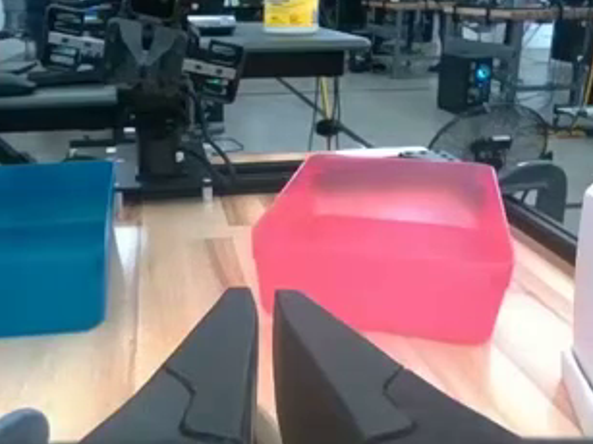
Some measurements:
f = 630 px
Tell me how far it is between the spot at pixel column 49, row 392 and the spot at pixel column 557, row 209. Report lengths in inches. Roughly is fine. Digits only.
23
Which is farther away in this picture, the spot at pixel column 60, row 423 or the spot at pixel column 580, row 14?
spot at pixel column 580, row 14
please estimate depth for the spot at pixel column 483, row 319
Report lengths in inches. Roughly is fine. Digits only.
18
How far is it from the spot at pixel column 462, row 416 over to the spot at pixel column 153, row 10 (inches)? Roughly is fine. Digits only.
22
How far is the spot at pixel column 580, row 14 away from the spot at pixel column 60, row 423 (inches)? Roughly is fine. Digits only.
195
does the spot at pixel column 462, row 416 sit further than 6 inches away from the lens
True or false?
false
